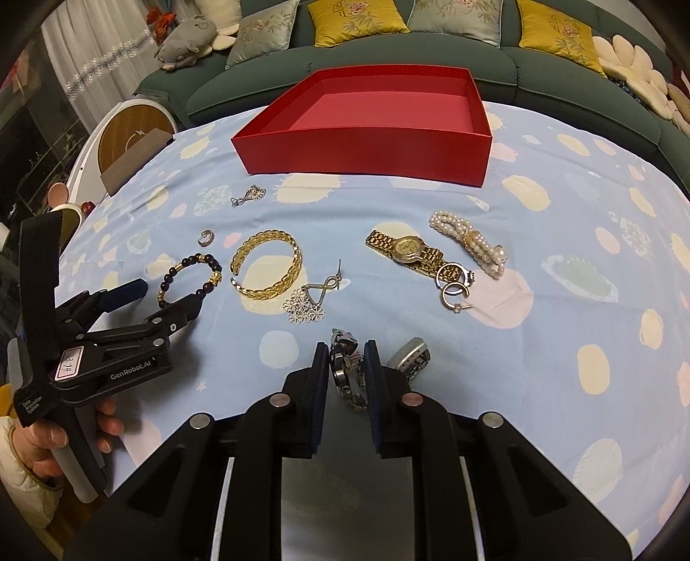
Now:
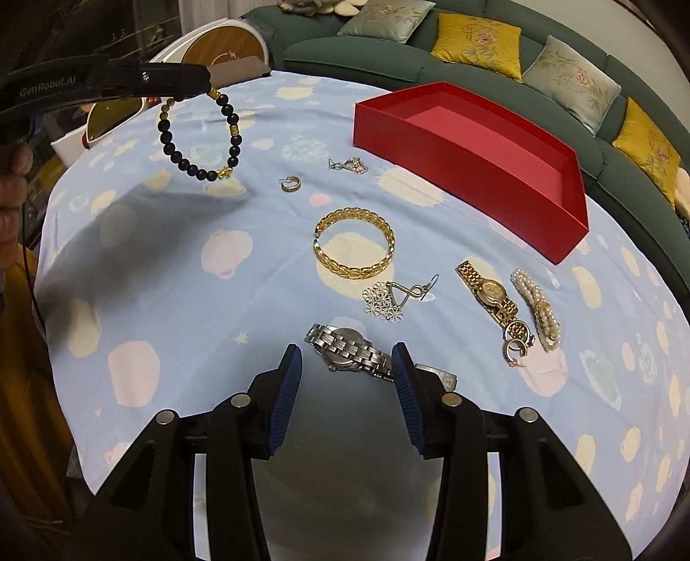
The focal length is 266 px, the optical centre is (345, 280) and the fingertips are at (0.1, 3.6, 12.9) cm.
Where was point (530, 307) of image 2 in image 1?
[460, 243]
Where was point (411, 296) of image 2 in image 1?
[327, 290]
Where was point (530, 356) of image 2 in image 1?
[476, 293]
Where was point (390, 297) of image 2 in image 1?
[308, 300]
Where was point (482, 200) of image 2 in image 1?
[380, 164]
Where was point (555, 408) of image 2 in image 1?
[532, 335]
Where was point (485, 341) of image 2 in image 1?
[417, 301]
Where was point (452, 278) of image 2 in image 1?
[365, 253]
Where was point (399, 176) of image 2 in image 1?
[295, 182]
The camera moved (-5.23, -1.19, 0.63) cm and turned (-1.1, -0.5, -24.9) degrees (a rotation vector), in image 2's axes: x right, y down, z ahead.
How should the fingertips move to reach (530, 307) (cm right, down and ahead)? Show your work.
In image 1: (460, 243)
Lens distortion: too large to triangulate
Depth ~ 16.0 cm
Right of the camera ~ 13.7 cm
Down from the camera ~ 2.0 cm
From the fingertips = (right, down, depth) - fingertips = (13.7, 2.0, 16.0) - (0.1, 3.6, 12.9) = (13.6, -1.6, 3.1) cm
Between the fingers? no
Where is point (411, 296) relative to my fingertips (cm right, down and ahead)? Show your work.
In image 1: (327, 290)
Lens distortion: small
With the camera's turn undone = (327, 290) rotated by (1.1, 0.5, 24.9) degrees = (328, 277)
Shift in x = 328 - 411 = -83 px
Pixels from centre = 328 - 345 = -17 px
Depth = (focal length * move right - pixels from centre * move ahead) / shift = (266 * (-5.23) - (-17) * 0.63) / (-83) = (-1391.18 - (-10.71)) / (-83) = -1380.47 / (-83) = 16.6 cm
Right of the camera = (x - centre x) * depth / focal length = (411 - 345) * 16.6 / 266 = 4.1 cm
Down from the camera = (y - centre y) * depth / focal length = (296 - 280) * 16.6 / 266 = 1.0 cm
From the fingertips = (right, down, depth) - fingertips = (4.1, 1.0, 16.6) - (0.1, 3.6, 12.9) = (4.0, -2.6, 3.7) cm
Between the fingers? no
